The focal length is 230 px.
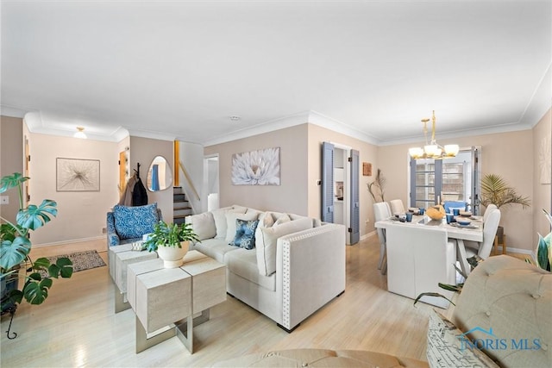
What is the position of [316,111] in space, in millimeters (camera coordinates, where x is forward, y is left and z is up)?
(3621, -628, 1135)

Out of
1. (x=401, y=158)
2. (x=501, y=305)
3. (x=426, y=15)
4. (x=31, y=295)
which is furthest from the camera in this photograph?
(x=401, y=158)

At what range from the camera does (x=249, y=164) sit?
4.79 m

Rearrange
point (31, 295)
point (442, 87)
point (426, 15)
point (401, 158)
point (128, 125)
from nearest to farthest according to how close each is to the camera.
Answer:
point (426, 15)
point (31, 295)
point (442, 87)
point (128, 125)
point (401, 158)

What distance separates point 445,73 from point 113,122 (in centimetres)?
503

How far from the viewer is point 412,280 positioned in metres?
2.57

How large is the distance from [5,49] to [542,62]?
466 cm

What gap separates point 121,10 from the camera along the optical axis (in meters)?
1.49

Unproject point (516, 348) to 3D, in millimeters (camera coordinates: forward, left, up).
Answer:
(768, -798, -547)

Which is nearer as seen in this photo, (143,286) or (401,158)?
(143,286)

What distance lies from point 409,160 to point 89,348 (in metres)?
6.25

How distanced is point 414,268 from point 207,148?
17.1 ft

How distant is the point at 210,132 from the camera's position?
5102 millimetres

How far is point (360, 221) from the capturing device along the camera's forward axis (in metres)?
5.29

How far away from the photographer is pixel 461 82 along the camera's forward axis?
8.34ft

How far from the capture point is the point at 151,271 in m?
1.86

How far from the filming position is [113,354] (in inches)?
69.0

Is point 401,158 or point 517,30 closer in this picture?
point 517,30

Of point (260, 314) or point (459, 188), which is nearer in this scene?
point (260, 314)

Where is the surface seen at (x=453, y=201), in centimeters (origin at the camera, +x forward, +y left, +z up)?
(465, -357, -35)

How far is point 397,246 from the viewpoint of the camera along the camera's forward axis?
2.68 metres

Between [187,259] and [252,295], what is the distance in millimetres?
749

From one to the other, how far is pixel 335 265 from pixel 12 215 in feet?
14.8
